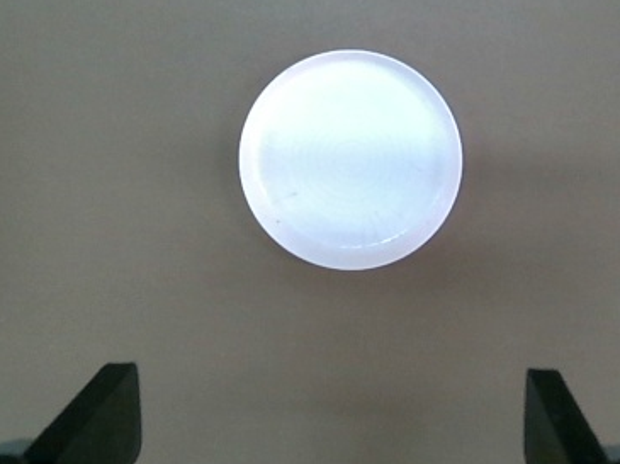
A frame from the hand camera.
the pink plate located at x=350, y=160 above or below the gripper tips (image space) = above
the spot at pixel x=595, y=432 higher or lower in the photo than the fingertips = lower
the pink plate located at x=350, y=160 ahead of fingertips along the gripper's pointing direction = 0.392 metres
